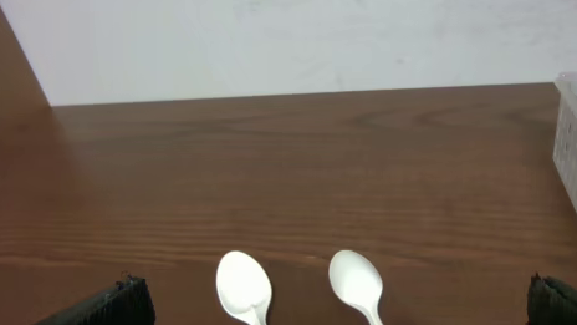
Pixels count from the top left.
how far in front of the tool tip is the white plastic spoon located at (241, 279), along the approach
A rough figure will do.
16 cm
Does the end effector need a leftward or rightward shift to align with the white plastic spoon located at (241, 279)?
Left
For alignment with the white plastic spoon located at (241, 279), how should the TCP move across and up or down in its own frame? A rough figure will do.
7 cm left; 14 cm down
